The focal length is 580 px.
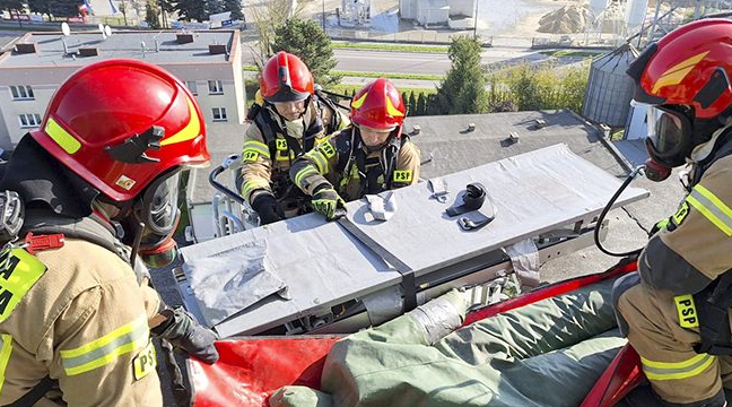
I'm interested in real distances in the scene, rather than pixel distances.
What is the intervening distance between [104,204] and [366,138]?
3.25m

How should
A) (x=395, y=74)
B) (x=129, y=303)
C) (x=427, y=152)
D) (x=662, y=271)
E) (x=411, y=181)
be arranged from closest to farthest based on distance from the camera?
(x=129, y=303)
(x=662, y=271)
(x=411, y=181)
(x=427, y=152)
(x=395, y=74)

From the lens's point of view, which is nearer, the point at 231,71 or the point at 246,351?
the point at 246,351

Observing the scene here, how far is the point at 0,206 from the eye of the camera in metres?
1.97

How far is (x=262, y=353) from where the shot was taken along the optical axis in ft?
10.4

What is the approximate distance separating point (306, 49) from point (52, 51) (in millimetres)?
11605

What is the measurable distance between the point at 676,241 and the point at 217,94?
88.8 ft

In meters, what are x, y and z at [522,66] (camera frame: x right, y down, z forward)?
(8.36, -7.33, 30.81)

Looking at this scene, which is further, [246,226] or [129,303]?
[246,226]

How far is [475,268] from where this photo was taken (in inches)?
157

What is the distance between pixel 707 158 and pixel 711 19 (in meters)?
0.79

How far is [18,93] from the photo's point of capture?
26792 millimetres

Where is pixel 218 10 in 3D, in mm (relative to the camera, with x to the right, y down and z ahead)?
(-11183, -14640, 44631)

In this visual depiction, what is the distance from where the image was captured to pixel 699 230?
8.95 ft

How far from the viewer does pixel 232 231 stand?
585cm

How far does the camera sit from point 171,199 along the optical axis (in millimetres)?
2723

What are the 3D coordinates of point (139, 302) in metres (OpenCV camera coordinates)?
(-0.82, 0.36, 2.14)

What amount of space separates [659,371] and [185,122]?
8.94ft

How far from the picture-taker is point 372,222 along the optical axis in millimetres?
4270

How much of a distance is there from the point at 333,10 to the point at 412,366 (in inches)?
2078

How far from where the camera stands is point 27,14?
46072 mm

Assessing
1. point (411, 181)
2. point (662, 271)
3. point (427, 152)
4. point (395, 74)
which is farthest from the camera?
point (395, 74)

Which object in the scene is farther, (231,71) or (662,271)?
(231,71)
